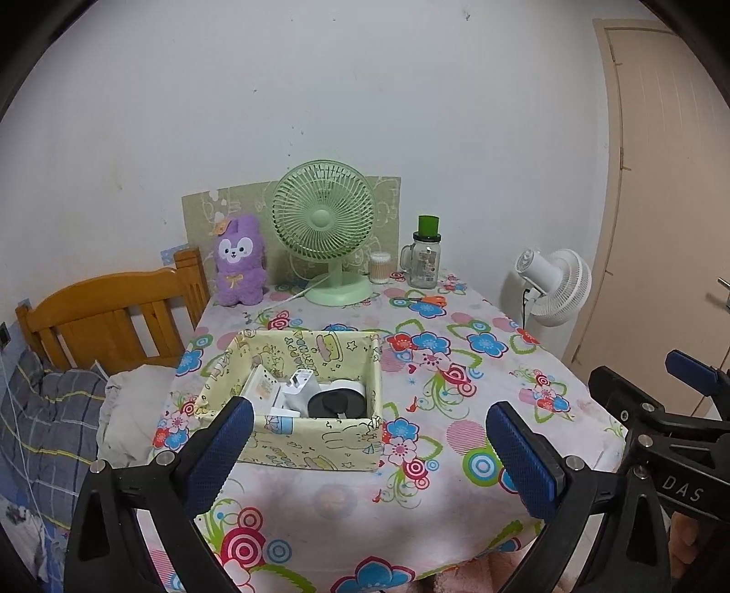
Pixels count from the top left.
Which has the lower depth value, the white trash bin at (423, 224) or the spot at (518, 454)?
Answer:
Not visible
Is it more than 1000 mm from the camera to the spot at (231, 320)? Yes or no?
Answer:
No
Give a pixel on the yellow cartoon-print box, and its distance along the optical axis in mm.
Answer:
(315, 442), 248 mm
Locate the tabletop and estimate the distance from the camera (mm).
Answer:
(456, 501), 249 mm
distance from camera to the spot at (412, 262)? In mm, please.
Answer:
707
